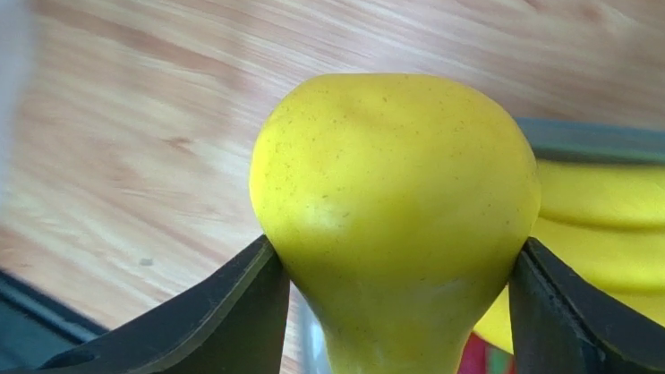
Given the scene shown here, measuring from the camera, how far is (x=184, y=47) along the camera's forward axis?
411 millimetres

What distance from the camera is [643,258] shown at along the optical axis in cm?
24.4

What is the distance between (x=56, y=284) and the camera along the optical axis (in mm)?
559

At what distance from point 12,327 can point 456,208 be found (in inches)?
24.34

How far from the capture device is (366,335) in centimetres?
13.3

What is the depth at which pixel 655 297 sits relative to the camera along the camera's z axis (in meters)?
0.239

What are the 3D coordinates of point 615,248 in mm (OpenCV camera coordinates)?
(129, 28, 251)

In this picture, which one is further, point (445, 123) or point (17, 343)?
point (17, 343)

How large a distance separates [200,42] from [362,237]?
0.324 m

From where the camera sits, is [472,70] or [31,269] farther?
[31,269]

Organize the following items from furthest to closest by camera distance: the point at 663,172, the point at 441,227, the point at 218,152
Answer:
the point at 218,152 > the point at 663,172 > the point at 441,227

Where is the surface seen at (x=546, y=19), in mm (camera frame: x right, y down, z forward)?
(114, -89, 295)

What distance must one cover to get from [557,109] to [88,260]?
1.363 ft

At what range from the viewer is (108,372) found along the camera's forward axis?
68 millimetres

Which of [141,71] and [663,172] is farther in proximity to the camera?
[141,71]

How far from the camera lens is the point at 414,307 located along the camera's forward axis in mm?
124

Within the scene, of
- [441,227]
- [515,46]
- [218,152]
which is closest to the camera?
[441,227]

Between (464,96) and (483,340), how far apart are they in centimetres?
18.2

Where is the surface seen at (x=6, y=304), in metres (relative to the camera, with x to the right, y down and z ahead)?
(-0.319, 0.116, 0.607)

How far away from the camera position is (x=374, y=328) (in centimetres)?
13.0

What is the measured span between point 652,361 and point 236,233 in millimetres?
389

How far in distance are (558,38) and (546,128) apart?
8.3 centimetres

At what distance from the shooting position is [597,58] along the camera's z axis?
0.948 feet
